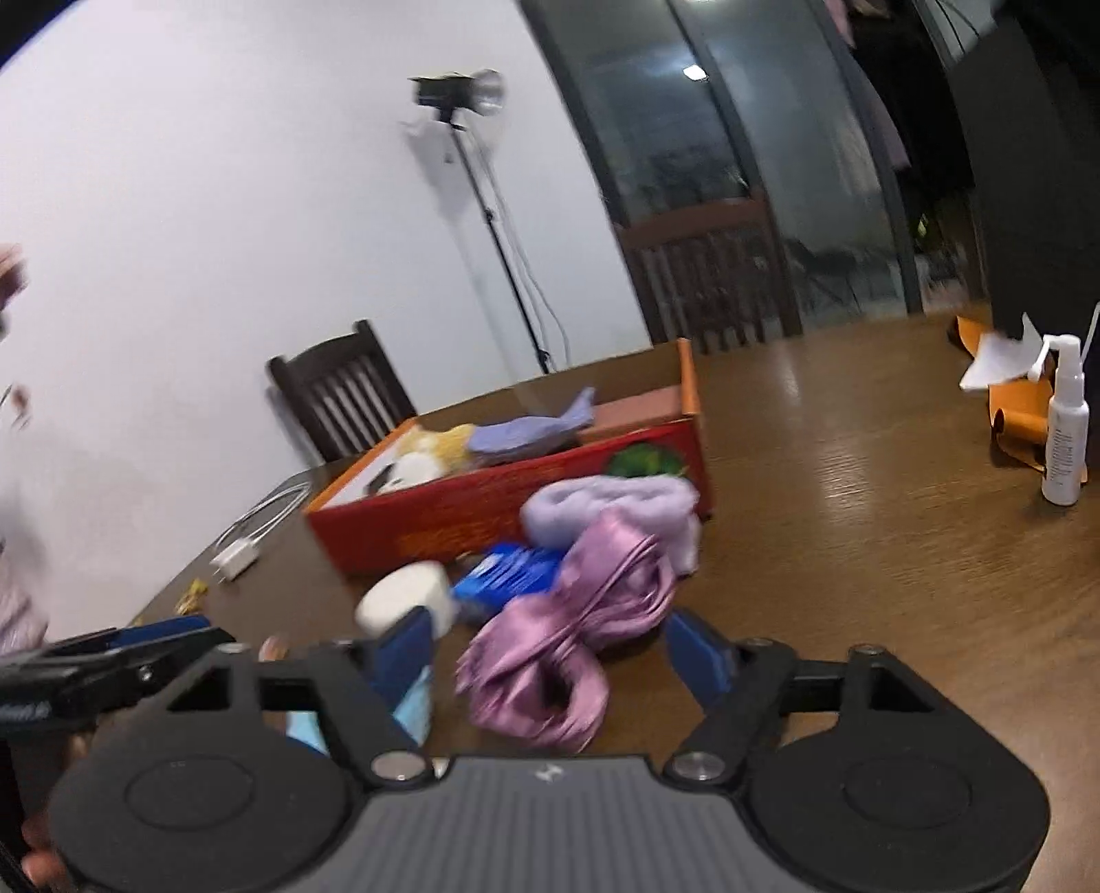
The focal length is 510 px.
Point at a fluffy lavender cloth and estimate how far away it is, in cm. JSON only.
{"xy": [617, 499], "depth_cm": 27.4}
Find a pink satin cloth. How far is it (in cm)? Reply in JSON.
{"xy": [571, 646], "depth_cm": 22.4}
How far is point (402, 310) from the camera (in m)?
1.45
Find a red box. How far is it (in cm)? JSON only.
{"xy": [427, 516], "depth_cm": 36.9}
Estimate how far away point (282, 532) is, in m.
0.63
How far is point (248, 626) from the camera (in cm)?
41.7
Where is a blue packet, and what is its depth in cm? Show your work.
Position in the image: (509, 574)
Edges: (454, 599), (557, 551)
Apparent size = √((557 - 454)² + (599 - 551)²) = 114 px
True size ≈ 6.9 cm
Depth = focal length · true size / apparent size = 510 · 6.9 / 114 = 30.9 cm
